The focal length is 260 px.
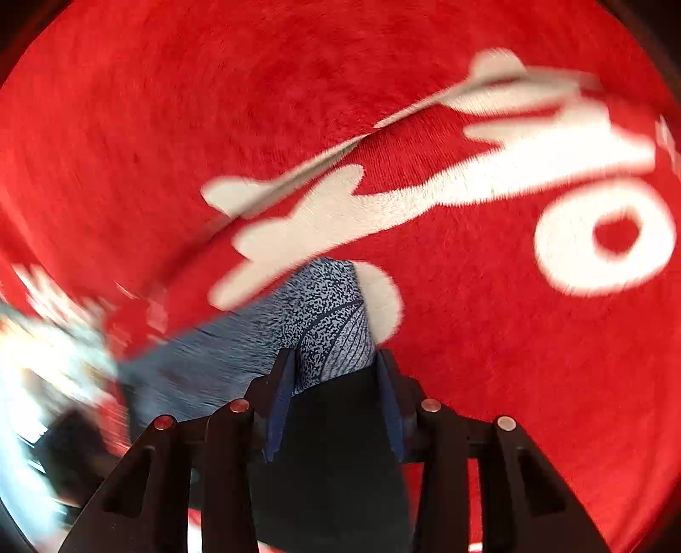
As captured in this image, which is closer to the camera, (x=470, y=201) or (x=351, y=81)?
(x=351, y=81)

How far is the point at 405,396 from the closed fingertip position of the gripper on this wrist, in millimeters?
53

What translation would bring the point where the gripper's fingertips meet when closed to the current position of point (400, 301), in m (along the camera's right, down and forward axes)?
(0.032, -0.030, 0.005)

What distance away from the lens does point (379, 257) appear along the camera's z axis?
139 mm

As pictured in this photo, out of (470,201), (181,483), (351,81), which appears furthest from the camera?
(470,201)

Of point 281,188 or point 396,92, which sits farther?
point 281,188

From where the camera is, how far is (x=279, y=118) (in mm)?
98

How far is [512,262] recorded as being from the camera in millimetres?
108

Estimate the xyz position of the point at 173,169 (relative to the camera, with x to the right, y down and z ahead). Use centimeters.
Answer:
(-8.7, -6.4, 10.9)

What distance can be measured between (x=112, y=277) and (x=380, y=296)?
0.252 metres

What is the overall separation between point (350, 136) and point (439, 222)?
0.063 meters

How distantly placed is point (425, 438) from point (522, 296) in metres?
0.088

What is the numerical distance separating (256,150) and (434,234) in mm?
99

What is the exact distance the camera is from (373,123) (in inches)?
4.29

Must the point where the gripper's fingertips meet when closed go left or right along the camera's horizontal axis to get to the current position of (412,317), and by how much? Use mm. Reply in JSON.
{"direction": "right", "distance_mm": 38}

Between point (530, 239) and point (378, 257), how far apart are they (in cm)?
8.3

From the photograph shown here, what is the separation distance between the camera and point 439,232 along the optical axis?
124mm

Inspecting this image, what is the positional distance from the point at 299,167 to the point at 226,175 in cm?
4.0

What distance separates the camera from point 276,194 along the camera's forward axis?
145mm

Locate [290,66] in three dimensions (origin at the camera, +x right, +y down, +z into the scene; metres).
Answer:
(-0.018, -0.089, 0.075)

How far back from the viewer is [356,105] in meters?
0.098

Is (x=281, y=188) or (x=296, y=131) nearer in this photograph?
(x=296, y=131)

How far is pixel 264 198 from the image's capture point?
146 millimetres

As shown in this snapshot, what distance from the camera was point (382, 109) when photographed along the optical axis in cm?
10.1

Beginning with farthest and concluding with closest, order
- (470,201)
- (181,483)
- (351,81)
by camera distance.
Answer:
(470,201)
(351,81)
(181,483)

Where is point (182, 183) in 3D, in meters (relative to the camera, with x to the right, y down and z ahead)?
(-0.085, -0.059, 0.119)
